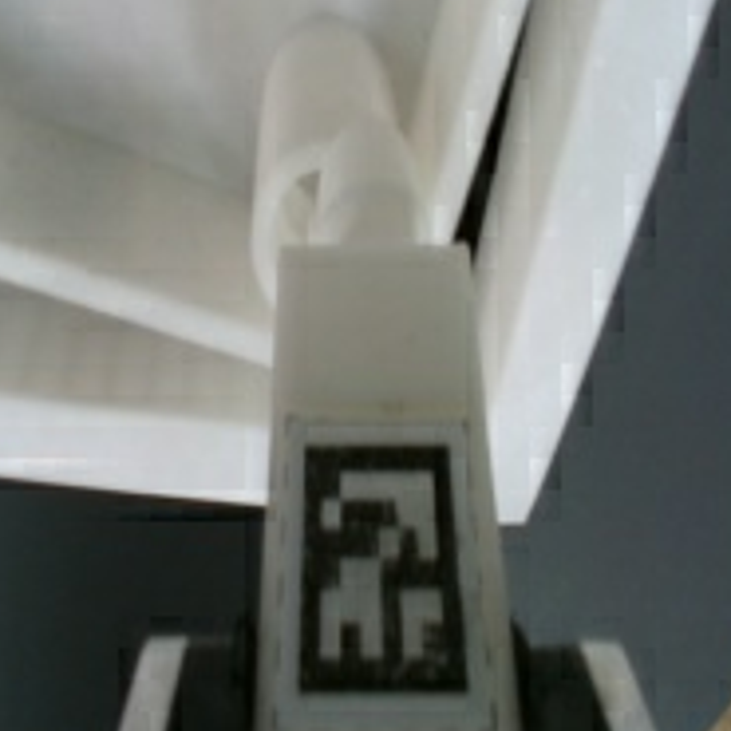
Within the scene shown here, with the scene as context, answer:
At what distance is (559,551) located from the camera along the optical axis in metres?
0.247

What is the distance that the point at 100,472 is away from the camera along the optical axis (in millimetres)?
169

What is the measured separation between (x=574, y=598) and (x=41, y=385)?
206 mm

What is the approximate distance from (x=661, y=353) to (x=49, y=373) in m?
0.178

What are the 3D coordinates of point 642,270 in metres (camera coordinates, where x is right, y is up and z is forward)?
(0.079, 0.015, 0.182)

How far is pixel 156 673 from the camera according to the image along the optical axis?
0.076 metres

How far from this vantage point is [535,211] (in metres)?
0.136

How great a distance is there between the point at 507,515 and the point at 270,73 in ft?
0.321

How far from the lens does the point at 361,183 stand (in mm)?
95

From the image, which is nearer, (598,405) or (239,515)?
(598,405)

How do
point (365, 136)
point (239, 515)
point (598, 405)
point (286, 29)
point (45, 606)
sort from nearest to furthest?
point (365, 136) → point (286, 29) → point (598, 405) → point (239, 515) → point (45, 606)

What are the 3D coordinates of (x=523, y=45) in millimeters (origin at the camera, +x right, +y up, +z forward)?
(34, 39, 136)

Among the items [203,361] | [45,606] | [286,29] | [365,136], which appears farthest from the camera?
[45,606]

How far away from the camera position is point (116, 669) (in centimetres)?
28.0

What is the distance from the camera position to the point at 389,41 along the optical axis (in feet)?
0.476

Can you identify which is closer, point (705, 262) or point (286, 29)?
point (286, 29)

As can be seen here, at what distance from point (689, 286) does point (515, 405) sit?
0.064 metres

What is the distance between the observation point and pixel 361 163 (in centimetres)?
9.6

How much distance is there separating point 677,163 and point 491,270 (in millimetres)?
52

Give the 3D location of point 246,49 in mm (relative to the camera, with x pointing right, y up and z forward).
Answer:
(-28, 42, 145)

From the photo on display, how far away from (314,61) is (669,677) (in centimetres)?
25.2

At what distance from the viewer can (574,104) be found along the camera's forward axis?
12.2 cm

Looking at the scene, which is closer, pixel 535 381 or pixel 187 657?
pixel 187 657
